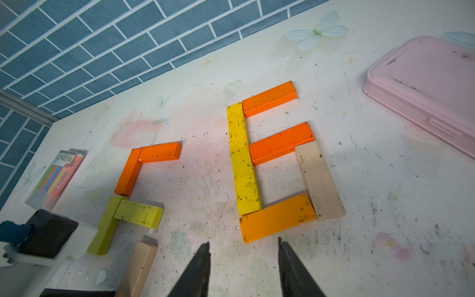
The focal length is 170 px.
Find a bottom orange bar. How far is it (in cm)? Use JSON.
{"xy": [277, 218], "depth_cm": 19.4}
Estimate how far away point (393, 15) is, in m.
0.285
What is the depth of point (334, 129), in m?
0.232
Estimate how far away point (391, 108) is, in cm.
21.5
